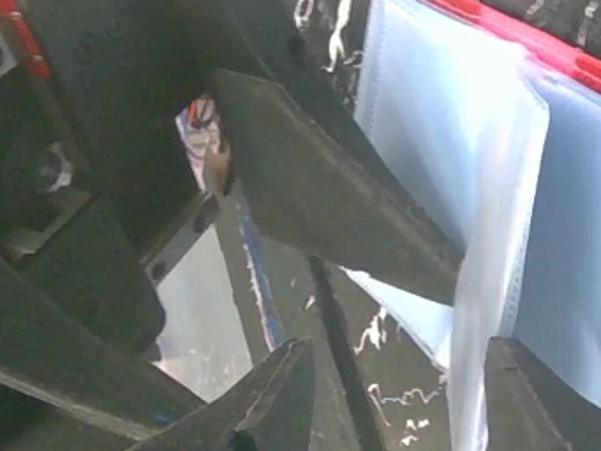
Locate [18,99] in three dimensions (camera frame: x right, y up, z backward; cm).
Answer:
(-6.1, 2.8, -18.0)

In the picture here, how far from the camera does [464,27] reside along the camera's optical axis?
191mm

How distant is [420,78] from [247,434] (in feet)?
0.45

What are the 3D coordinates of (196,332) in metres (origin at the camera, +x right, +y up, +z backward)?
(-0.082, -0.087, -0.639)

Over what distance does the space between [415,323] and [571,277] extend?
0.260ft

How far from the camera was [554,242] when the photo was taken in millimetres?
165

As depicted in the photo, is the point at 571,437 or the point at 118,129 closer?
the point at 571,437

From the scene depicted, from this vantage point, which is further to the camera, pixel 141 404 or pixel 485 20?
pixel 485 20

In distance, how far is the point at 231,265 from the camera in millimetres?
484

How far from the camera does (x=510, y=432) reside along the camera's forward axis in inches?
4.41

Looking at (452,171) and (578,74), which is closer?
(578,74)

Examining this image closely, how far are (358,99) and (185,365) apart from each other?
506 mm

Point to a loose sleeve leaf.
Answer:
[485, 333]

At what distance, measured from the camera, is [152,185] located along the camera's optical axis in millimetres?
215

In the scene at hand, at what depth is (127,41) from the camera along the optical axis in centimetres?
18.5

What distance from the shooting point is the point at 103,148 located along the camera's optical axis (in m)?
0.19

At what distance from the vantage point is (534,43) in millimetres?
169

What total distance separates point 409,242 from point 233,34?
6.8 centimetres
